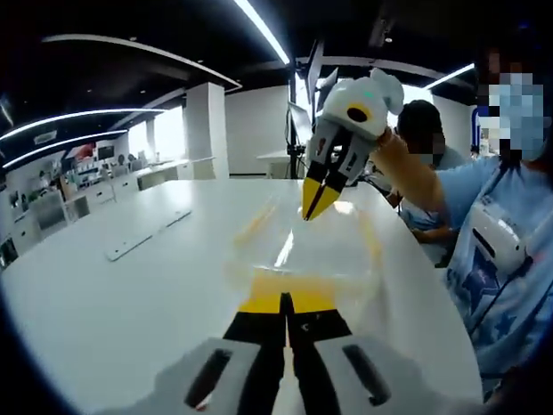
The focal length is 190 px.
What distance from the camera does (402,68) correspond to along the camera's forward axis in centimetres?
271.1

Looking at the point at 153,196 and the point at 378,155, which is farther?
the point at 153,196

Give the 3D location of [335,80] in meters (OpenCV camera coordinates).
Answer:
(0.499, -1.099, 1.302)

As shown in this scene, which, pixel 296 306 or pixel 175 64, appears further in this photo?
pixel 175 64

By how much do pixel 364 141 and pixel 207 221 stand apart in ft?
1.260

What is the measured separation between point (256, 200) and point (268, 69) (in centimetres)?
445.1

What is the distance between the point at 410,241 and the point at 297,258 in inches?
8.56

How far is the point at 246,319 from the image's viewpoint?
0.074 m

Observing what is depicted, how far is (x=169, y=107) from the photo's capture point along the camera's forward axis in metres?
4.415

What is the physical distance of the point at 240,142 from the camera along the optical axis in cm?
488.7

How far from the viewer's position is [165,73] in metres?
2.537

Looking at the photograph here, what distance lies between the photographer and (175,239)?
1.171ft

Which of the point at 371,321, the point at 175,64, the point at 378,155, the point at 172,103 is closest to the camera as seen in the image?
the point at 371,321

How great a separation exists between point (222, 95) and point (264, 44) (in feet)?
6.384

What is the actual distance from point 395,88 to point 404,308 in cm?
26.3

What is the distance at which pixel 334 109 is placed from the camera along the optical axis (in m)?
0.190

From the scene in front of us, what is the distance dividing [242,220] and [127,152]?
6.964m

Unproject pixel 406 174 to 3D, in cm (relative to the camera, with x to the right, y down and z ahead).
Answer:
(25.6, -6.5, 30.3)

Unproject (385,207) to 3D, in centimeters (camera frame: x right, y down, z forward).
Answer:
(29.9, 0.0, 45.9)

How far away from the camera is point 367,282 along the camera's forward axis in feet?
0.688

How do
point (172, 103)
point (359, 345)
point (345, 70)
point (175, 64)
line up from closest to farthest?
1. point (359, 345)
2. point (175, 64)
3. point (345, 70)
4. point (172, 103)

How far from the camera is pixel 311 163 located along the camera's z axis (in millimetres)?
222

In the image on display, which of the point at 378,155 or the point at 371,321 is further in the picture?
the point at 378,155
